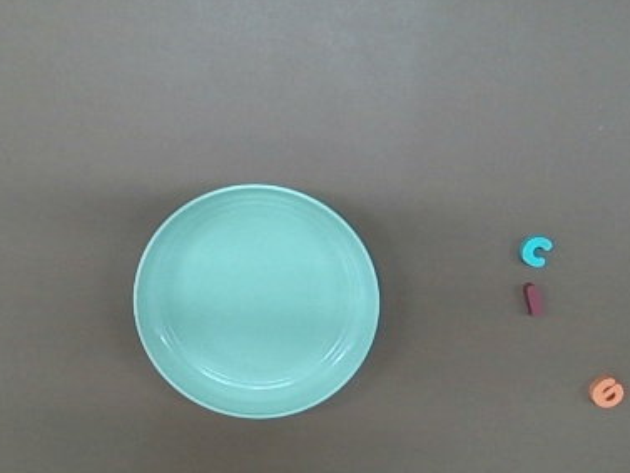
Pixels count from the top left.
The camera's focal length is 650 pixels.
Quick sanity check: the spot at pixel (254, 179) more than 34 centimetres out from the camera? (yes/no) Yes.
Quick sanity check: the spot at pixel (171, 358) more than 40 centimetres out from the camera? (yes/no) Yes.
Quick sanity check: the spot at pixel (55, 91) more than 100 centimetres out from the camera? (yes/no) No.
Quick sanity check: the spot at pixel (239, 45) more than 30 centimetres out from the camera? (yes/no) Yes.
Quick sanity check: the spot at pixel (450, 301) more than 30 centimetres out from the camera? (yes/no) Yes.
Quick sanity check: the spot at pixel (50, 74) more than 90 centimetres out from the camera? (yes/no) No.
